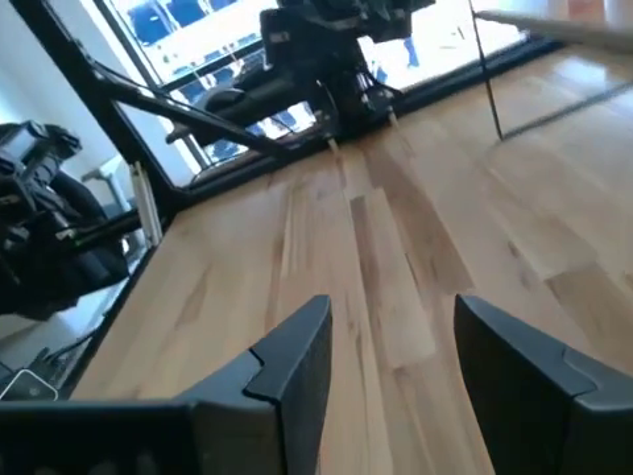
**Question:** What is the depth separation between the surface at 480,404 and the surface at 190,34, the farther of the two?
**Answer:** About 302.7 cm.

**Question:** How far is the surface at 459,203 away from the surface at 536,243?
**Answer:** About 10.6 cm.

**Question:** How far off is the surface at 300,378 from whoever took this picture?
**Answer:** About 6.8 cm.

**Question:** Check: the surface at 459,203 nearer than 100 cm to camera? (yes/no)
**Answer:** Yes.

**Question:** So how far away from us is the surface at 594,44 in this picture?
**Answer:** About 59.0 cm.

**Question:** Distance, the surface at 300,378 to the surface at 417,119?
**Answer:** About 65.7 cm.

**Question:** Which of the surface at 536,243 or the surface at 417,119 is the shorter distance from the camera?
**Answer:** The surface at 536,243.

